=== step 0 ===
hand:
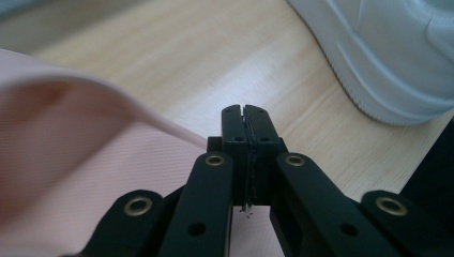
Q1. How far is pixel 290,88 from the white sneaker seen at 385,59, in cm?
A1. 6.7 centimetres

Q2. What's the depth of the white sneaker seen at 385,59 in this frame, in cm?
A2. 15.7 centimetres

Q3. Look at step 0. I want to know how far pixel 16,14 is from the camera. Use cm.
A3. 18.3 centimetres

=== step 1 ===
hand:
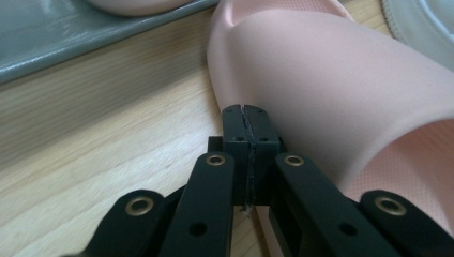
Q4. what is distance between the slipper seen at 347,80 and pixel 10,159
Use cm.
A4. 15.3 centimetres

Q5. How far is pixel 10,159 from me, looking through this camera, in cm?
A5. 11.0 centimetres

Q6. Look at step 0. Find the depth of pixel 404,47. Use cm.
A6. 14.4 centimetres

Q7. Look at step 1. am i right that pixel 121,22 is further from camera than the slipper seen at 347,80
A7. yes

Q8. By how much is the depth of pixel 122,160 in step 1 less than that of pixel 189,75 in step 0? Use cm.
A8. 6.3 centimetres

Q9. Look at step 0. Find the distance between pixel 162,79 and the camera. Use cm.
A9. 17.8 centimetres

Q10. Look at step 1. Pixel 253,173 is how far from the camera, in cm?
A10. 8.4 centimetres

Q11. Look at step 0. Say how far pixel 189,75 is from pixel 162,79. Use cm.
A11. 2.1 centimetres

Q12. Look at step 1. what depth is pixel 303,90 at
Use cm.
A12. 9.3 centimetres

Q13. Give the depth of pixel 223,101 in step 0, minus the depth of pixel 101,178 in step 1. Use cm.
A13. 6.3 centimetres

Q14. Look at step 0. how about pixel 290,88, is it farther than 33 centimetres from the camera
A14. no

